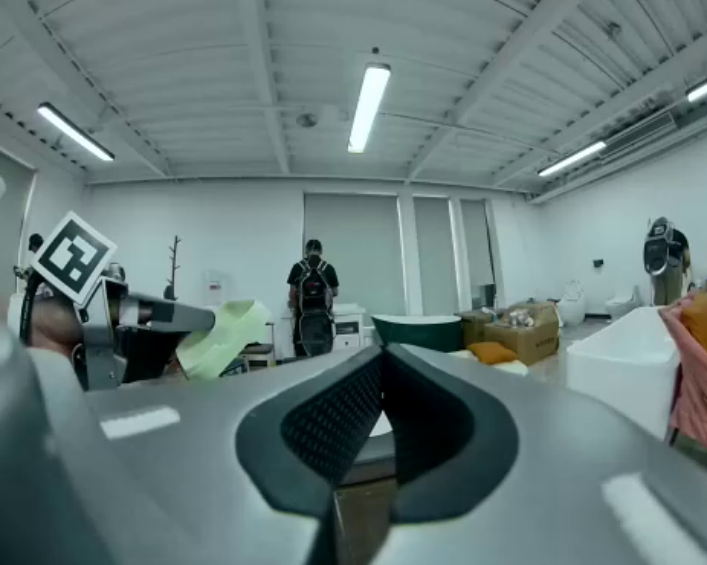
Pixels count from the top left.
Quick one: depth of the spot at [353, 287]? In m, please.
roughly 3.540 metres
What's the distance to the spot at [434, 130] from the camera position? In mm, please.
roughly 2301 millimetres
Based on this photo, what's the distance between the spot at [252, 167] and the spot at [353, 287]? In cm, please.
roughly 233.0 centimetres
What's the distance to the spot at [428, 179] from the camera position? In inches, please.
roughly 132.4 inches
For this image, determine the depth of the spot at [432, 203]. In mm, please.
roughly 3720 millimetres
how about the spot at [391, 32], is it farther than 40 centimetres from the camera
yes
